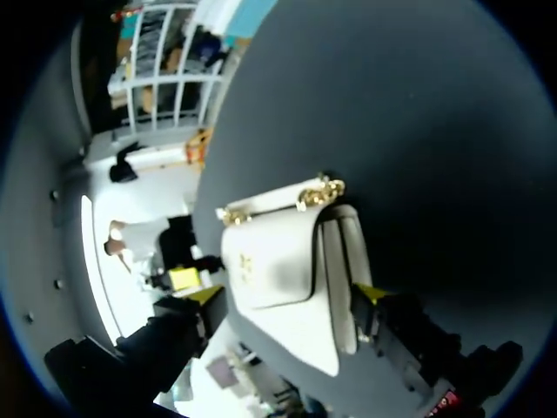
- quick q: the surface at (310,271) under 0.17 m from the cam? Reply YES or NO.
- YES
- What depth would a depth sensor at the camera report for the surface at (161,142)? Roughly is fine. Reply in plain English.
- The depth of the surface at (161,142) is 2.6 m.
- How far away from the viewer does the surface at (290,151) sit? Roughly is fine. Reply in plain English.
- The camera depth at the surface at (290,151) is 0.2 m.
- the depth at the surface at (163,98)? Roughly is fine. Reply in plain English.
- From where the picture was taken, the surface at (163,98) is about 2.5 m away.
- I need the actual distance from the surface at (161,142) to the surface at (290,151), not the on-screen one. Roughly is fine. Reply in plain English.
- The surface at (161,142) and the surface at (290,151) sit about 3.6 m from each other.
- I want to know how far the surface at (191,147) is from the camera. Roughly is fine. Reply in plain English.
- Along the camera's viewing axis, the surface at (191,147) is 3.0 m out.
